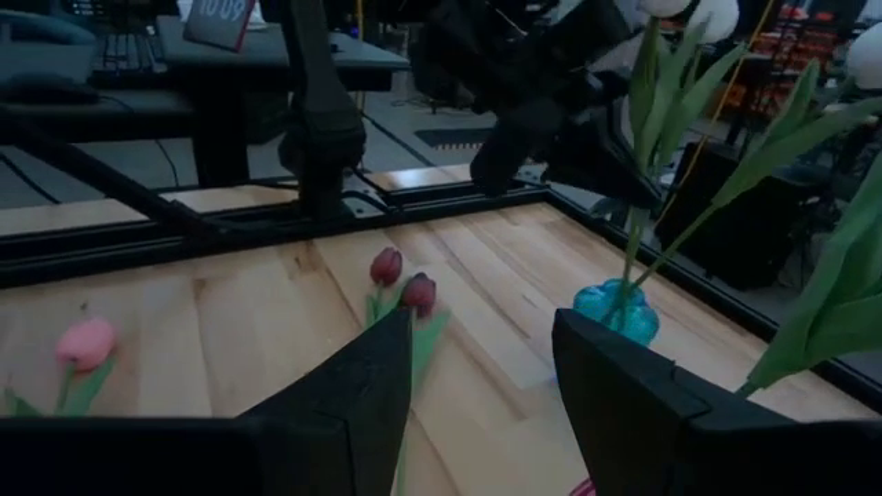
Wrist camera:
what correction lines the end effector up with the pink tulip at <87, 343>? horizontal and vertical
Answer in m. 0.289 m left, 0.133 m down
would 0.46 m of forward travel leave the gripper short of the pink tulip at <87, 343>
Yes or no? No
